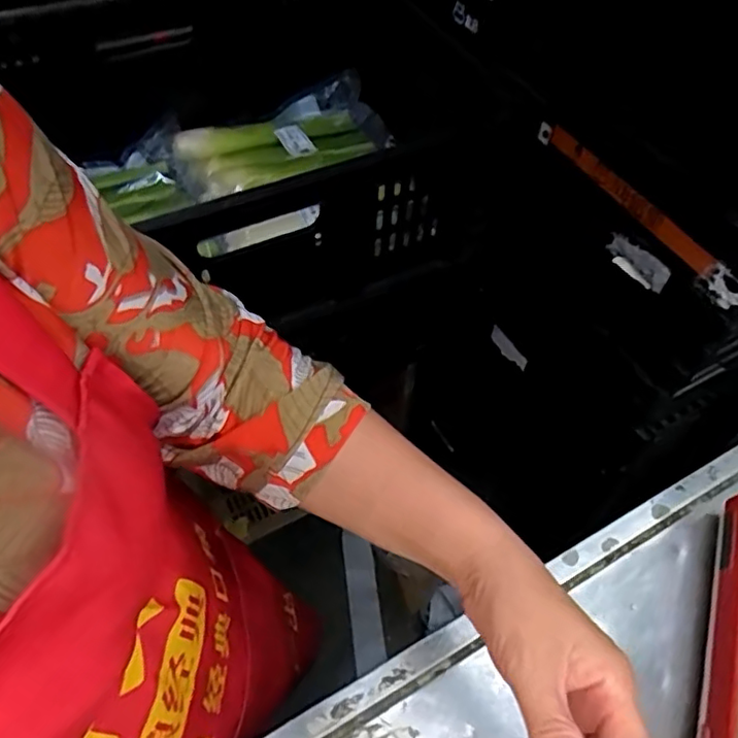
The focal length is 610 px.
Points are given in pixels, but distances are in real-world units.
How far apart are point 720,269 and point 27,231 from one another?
0.499m

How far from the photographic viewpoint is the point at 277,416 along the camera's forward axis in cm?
34.4

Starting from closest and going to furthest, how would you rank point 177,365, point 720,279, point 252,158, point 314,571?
point 177,365
point 720,279
point 252,158
point 314,571

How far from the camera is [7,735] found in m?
0.214

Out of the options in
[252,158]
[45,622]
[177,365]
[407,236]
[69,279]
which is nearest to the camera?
[45,622]

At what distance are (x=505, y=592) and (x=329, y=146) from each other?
705mm

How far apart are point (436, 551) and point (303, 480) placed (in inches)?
3.35

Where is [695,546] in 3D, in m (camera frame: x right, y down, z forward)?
(0.278, 0.152, 0.518)

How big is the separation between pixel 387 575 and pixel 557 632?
3.393 feet

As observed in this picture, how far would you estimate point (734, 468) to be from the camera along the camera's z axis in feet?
1.747

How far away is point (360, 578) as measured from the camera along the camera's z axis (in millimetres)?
1247

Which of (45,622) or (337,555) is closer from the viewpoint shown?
(45,622)

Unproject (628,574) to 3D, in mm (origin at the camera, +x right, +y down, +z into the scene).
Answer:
(215, 171, 504)

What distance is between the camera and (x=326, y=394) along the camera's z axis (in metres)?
0.351

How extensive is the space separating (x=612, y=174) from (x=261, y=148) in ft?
1.548

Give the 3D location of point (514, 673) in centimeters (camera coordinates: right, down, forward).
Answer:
(6.8, 14.2, 28.2)

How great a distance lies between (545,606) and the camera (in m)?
0.297

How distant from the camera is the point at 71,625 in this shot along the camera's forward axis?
23.2 cm

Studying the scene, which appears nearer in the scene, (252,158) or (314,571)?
(252,158)

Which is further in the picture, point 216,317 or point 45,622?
point 216,317

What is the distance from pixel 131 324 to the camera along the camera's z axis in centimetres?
28.0

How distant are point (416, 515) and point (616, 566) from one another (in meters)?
0.260

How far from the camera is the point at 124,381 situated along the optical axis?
0.280 meters
